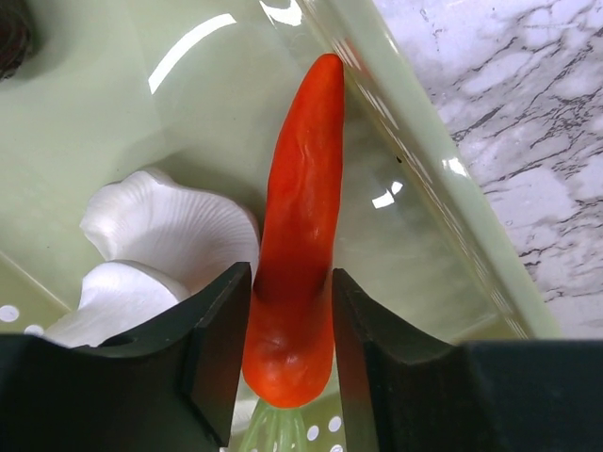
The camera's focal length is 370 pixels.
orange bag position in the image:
not in this picture
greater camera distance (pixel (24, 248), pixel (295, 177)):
pixel (24, 248)
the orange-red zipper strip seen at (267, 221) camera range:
no orange-red zipper strip visible
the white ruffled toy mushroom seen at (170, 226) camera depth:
13.9 centimetres
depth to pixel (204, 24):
13.4 centimetres
